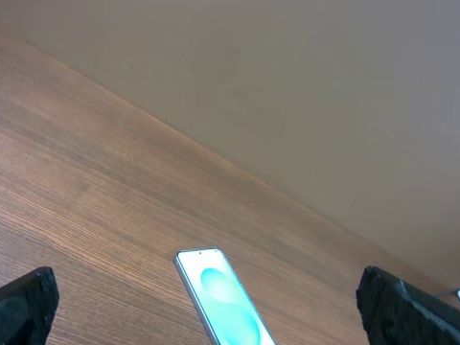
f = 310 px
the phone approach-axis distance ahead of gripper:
14.8 cm
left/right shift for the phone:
right 2.0 cm
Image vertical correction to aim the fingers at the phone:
down
